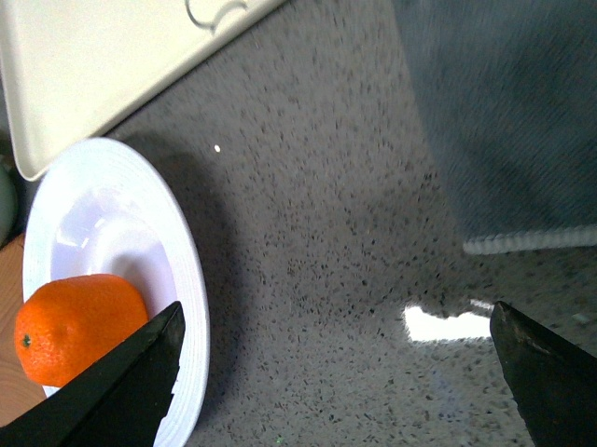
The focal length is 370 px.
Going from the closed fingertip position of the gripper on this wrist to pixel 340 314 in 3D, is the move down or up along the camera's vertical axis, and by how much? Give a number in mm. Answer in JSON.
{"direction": "down", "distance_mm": 20}

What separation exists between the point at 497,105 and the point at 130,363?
0.454 feet

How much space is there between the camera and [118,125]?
0.917 feet

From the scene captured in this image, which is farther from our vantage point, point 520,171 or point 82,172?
point 82,172

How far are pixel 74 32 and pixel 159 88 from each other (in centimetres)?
13.4

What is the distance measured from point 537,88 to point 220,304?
19.0 cm

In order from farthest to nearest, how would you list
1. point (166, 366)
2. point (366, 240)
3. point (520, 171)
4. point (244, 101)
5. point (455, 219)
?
point (244, 101)
point (366, 240)
point (455, 219)
point (520, 171)
point (166, 366)

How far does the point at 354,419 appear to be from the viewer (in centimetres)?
17.8

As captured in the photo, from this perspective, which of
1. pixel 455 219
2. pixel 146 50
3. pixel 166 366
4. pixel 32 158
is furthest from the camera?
pixel 32 158

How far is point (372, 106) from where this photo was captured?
0.166 m

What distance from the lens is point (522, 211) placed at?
0.127 metres

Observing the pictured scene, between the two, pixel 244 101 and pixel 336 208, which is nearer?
pixel 336 208

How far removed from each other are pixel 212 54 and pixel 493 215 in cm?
18.0

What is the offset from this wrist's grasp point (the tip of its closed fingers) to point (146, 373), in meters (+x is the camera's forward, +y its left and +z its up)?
(-0.022, 0.040, -0.008)

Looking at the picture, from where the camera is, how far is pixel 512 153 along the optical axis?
12.9 centimetres

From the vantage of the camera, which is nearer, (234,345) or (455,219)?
(455,219)

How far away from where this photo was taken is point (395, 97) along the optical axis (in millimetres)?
160

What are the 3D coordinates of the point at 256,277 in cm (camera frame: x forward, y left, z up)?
(21.1, 2.4, -2.8)

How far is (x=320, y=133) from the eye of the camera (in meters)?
0.183

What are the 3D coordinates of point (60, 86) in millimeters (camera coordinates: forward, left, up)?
(326, 212, 126)

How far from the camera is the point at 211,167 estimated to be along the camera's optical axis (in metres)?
0.227

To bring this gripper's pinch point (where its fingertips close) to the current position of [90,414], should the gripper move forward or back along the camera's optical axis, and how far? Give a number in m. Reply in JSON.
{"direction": "back", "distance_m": 0.040}

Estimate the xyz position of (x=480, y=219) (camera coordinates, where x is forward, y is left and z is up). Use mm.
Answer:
(136, -67, 3)

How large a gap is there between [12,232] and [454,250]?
0.440 metres

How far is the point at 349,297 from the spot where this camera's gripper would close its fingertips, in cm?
8.0

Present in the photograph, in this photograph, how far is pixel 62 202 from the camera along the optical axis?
0.911 ft

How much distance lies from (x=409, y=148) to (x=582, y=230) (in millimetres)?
69
